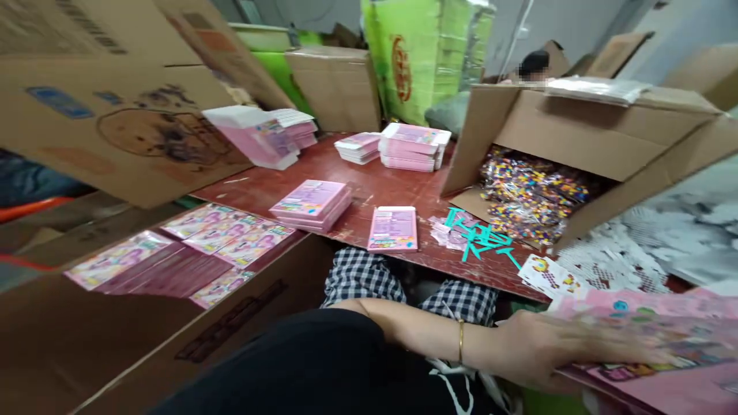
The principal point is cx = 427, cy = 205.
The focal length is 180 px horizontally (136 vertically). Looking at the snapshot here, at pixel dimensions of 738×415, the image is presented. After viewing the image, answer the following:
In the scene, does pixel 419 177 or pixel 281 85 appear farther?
pixel 281 85

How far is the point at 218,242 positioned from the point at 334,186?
0.427m

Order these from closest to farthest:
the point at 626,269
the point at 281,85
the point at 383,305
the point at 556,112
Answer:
the point at 383,305, the point at 556,112, the point at 626,269, the point at 281,85

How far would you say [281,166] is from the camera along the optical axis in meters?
0.776

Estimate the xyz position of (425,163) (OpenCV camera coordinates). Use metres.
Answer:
(-0.007, -0.232, 0.762)

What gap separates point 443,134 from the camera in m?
0.742

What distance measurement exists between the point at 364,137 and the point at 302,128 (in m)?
0.305

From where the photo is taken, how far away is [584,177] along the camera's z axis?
53.9 cm

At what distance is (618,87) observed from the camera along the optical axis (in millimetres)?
344

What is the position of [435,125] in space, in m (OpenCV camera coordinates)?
(0.053, -0.615, 1.053)

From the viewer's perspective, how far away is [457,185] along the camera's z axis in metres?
0.647

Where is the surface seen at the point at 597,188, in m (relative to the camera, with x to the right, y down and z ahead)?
(0.491, -0.068, 0.526)

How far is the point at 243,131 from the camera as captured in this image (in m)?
0.622

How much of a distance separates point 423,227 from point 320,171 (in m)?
0.592

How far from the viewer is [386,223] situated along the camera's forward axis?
1.791 ft

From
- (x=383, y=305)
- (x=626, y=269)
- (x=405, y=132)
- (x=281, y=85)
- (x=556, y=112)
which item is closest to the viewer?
(x=383, y=305)

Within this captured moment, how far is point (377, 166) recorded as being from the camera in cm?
87.1

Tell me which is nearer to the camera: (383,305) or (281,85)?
(383,305)

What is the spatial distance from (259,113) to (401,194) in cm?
64.2

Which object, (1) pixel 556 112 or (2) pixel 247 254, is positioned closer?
(1) pixel 556 112

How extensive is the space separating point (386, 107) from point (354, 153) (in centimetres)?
67.9

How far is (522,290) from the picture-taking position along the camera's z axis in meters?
0.459

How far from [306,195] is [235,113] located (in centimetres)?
46.1
